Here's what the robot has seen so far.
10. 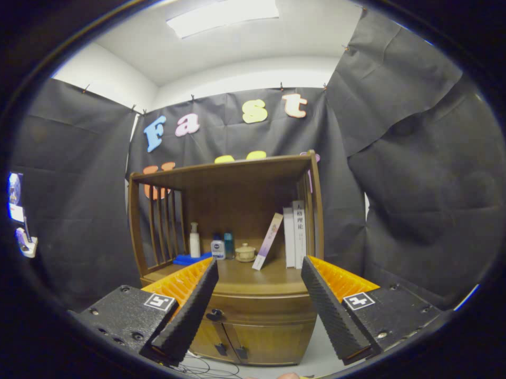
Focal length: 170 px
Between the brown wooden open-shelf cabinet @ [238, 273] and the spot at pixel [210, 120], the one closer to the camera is the brown wooden open-shelf cabinet @ [238, 273].
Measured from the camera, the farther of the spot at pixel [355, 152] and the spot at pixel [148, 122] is the spot at pixel [148, 122].
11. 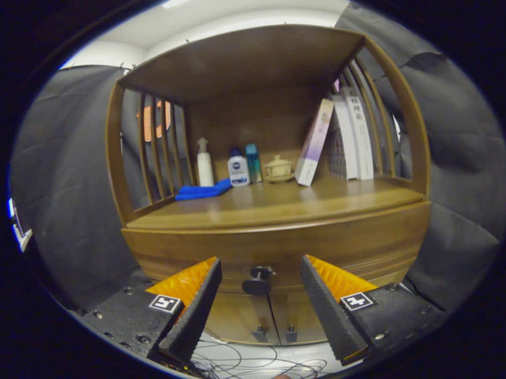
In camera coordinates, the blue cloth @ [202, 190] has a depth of 18.5 inches.
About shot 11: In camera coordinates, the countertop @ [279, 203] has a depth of 10.9 inches.
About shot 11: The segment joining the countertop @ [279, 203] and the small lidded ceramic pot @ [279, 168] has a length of 9.9 inches.
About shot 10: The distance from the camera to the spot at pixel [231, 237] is 28.8 inches.
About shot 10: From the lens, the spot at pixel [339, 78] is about 33.4 inches away.
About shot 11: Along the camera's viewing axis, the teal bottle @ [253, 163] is 22.1 inches out.
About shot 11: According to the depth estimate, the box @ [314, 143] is 15.0 inches from the camera.
